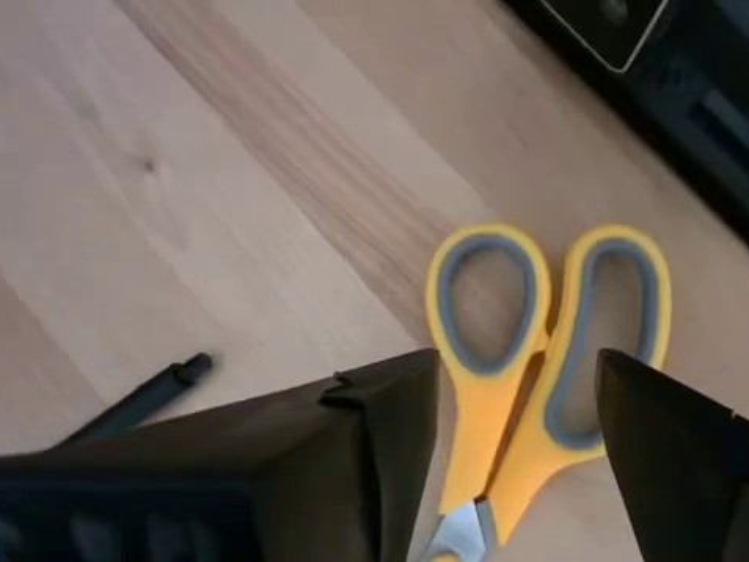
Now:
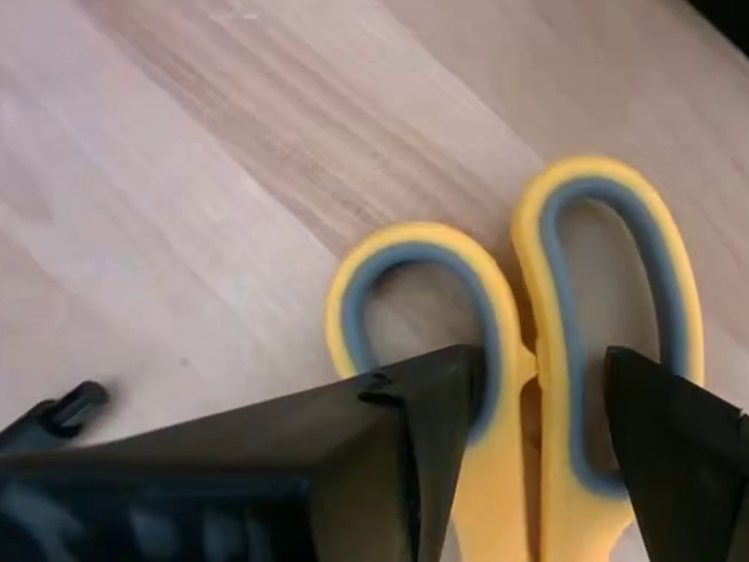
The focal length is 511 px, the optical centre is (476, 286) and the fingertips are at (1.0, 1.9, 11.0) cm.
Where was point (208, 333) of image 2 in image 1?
[278, 327]
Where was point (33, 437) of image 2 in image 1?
[167, 385]
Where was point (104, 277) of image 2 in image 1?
[216, 286]
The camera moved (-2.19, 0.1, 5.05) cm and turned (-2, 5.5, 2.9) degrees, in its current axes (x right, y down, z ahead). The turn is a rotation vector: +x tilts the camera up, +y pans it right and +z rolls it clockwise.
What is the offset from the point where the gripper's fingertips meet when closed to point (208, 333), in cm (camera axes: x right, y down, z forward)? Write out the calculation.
Same point in image 1: (278, 327)
Lens distortion: small
Corrected for the turn = (278, 327) rotated by (2, -5.5, -2.9) degrees = (222, 322)
Parallax in x = 222 - 208 = 14 px
Pixels from centre = 222 - 476 = -254 px
Depth = (focal length * move right - pixels from centre * move ahead) / parallax = (511 * (-2.19) - (-254) * 5.05) / 14 = (-1119.09 - (-1282.7)) / 14 = 163.61 / 14 = 11.7 cm
Right of the camera = (x - centre x) * depth / focal length = (208 - 476) * 11.7 / 511 = -6.1 cm
Down from the camera = (y - centre y) * depth / focal length = (333 - 286) * 11.7 / 511 = 1.1 cm
From the fingertips = (right, down, depth) - fingertips = (-6.1, 1.1, 11.7) - (1.0, 1.9, 11.0) = (-7.1, -0.8, 0.7) cm
If I closed now, would that point be between the fingertips? no
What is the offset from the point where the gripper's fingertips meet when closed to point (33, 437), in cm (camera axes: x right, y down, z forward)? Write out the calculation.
Same point in image 1: (167, 385)
Lens distortion: small
Corrected for the turn = (167, 385) rotated by (2, -5.5, -2.9) degrees = (104, 390)
Parallax in x = 104 - 33 = 71 px
Pixels from centre = 104 - 476 = -372 px
Depth = (focal length * move right - pixels from centre * move ahead) / parallax = (511 * (-2.19) - (-372) * 5.05) / 71 = (-1119.09 - (-1878.6)) / 71 = 759.51 / 71 = 10.7 cm
Right of the camera = (x - centre x) * depth / focal length = (33 - 476) * 10.7 / 511 = -9.3 cm
Down from the camera = (y - centre y) * depth / focal length = (437 - 286) * 10.7 / 511 = 3.2 cm
From the fingertips = (right, down, depth) - fingertips = (-9.3, 3.2, 10.7) - (1.0, 1.9, 11.0) = (-10.3, 1.3, -0.3) cm
If I closed now, would that point be between the fingertips? no
